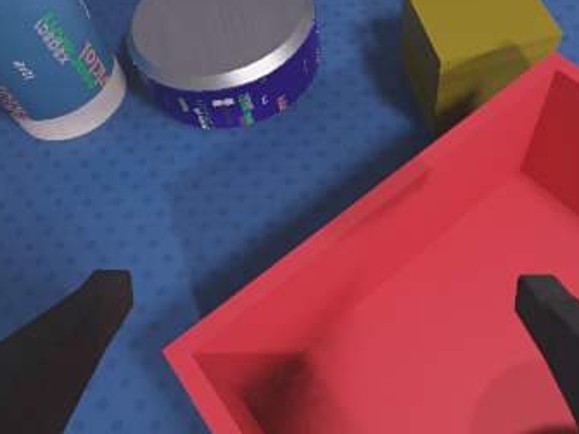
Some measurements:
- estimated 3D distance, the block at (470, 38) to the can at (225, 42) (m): 0.10
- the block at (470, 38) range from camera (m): 0.20
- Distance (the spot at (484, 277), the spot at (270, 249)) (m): 0.08
